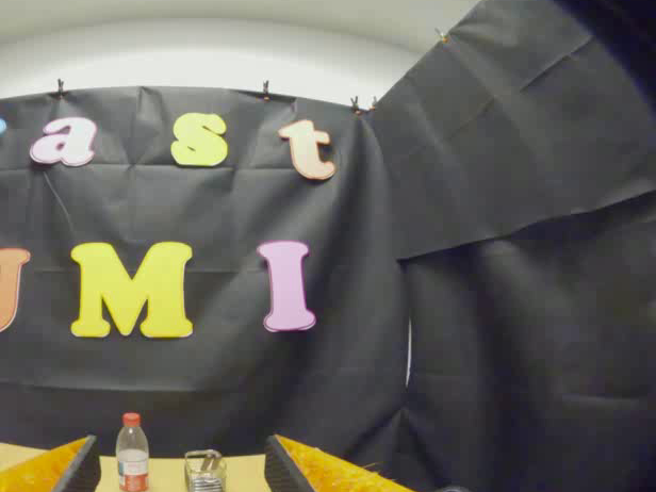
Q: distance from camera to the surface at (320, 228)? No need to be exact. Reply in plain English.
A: Somewhere near 113cm.
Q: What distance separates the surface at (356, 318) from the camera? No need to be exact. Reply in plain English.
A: Roughly 109cm from the viewpoint.
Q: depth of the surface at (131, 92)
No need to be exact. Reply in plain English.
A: 100cm from the camera.
